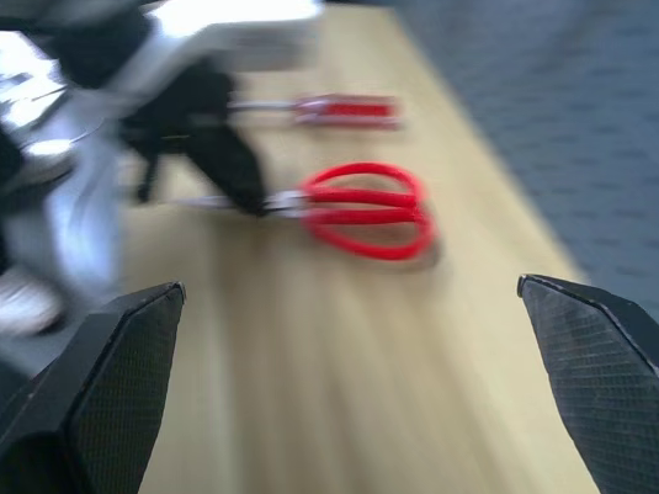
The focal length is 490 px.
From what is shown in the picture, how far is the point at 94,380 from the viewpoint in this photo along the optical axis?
0.06 metres

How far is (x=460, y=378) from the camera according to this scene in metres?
0.26

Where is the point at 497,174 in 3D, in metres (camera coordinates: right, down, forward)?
(0.129, -0.056, 0.379)

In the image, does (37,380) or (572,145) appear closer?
(37,380)

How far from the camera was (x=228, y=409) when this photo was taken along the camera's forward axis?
8.84 inches

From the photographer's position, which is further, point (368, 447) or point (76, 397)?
point (368, 447)

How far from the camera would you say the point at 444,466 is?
22.2cm

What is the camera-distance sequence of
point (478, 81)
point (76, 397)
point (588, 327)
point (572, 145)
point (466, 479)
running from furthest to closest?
point (478, 81) > point (572, 145) > point (466, 479) > point (588, 327) > point (76, 397)

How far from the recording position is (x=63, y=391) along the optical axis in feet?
0.20

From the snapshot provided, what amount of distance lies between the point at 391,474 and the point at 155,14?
0.23 meters

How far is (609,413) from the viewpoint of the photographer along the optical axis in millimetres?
73

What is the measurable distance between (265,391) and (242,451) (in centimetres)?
3.1

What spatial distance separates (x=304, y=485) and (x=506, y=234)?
214 millimetres

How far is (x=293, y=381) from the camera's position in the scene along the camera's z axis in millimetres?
239

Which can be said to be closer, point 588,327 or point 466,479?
point 588,327

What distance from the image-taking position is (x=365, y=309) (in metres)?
0.28

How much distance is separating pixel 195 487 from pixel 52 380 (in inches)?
6.29

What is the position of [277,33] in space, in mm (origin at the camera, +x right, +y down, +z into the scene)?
(-25, -103, 234)

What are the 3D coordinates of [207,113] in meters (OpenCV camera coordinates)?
(-0.060, -0.066, 0.237)

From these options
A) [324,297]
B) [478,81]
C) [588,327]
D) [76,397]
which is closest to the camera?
[76,397]

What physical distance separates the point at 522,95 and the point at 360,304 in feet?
0.74

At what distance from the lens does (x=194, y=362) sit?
9.41 inches
